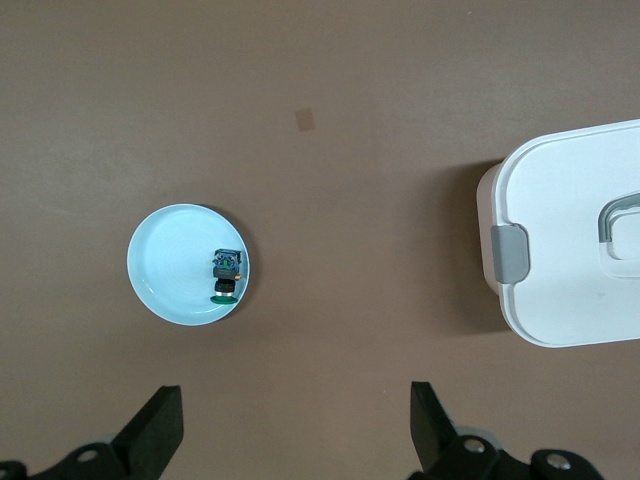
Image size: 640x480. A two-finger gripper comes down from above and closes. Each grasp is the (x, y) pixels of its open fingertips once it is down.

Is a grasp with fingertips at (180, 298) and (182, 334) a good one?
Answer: Yes

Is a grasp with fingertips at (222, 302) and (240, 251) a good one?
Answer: No

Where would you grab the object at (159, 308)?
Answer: [[206, 291], [225, 322]]

